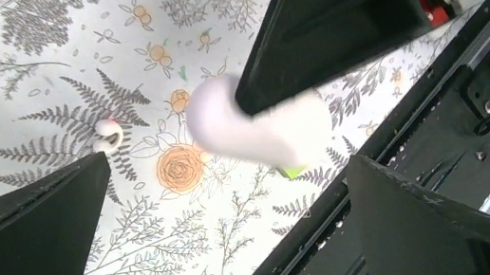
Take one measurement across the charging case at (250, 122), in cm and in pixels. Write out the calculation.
Actual size ≈ 6.5 cm
Edge pixels: (186, 109), (328, 140)
Size in pixels = √((328 − 186)² + (140 − 109)²) = 145 px
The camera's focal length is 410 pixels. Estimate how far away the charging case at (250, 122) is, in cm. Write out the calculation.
Depth = focal length × actual size / size in pixels = 410 × 6.5 / 145 = 18.4 cm
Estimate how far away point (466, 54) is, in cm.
43.8
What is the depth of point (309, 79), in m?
0.169
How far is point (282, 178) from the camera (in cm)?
37.2
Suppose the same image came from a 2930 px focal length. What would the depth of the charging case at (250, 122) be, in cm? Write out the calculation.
Depth = focal length × actual size / size in pixels = 2930 × 6.5 / 145 = 131.3 cm
